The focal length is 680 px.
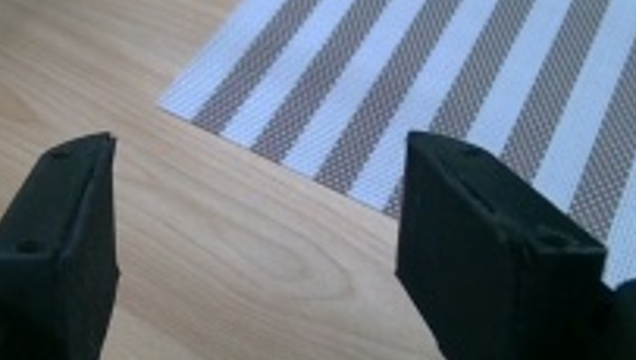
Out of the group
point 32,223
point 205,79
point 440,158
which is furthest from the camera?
point 205,79

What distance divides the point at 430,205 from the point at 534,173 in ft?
0.424

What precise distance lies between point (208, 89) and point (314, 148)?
43mm

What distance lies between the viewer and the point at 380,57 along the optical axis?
0.238 metres

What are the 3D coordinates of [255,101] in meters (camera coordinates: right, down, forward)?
(-0.021, -0.026, 0.226)

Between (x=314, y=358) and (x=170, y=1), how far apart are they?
0.471 feet

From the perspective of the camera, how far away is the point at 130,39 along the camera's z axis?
0.240m

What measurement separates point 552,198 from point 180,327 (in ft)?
0.369

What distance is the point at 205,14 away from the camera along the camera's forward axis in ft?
0.812

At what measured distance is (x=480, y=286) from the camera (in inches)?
3.23

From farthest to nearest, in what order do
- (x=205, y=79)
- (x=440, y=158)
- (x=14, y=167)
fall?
1. (x=205, y=79)
2. (x=14, y=167)
3. (x=440, y=158)

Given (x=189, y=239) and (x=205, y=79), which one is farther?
(x=205, y=79)

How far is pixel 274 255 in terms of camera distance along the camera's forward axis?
0.197 m

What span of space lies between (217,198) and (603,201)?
0.111 m

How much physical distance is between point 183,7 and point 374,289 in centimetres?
12.8

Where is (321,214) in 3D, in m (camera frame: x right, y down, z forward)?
(0.000, 0.010, 0.204)

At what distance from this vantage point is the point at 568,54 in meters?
0.240

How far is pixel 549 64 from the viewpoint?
23.8cm

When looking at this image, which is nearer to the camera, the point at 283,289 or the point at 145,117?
the point at 283,289

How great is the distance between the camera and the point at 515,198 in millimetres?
85

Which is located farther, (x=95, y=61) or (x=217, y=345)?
(x=95, y=61)

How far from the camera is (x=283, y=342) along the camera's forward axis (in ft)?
0.602

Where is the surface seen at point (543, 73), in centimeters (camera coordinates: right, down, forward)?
(7.2, -3.5, 23.6)
